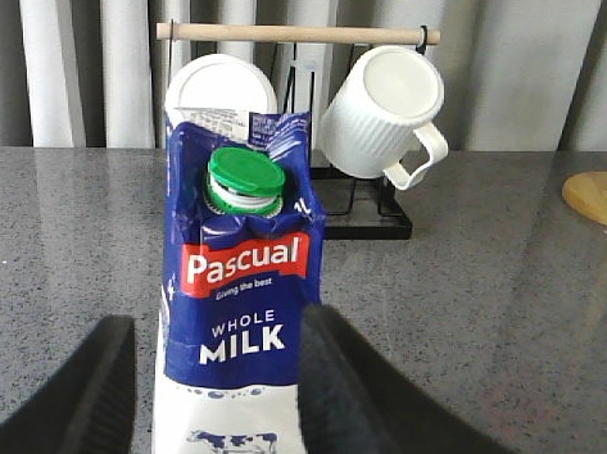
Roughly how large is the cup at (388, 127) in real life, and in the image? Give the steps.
Real span: about 11.6 cm
Opposite edges: (359, 177), (429, 62)
Apparent span = sqrt((429 - 359)^2 + (177 - 62)^2) = 135 px
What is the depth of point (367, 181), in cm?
66.7
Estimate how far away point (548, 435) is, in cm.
37.9
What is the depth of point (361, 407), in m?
0.082
